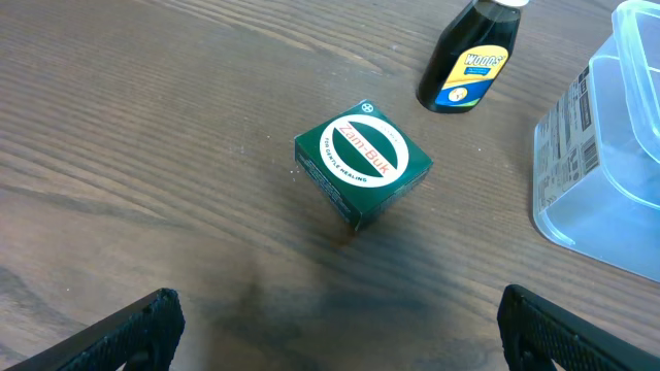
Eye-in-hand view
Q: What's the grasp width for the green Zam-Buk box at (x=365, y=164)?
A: 2.5 inches
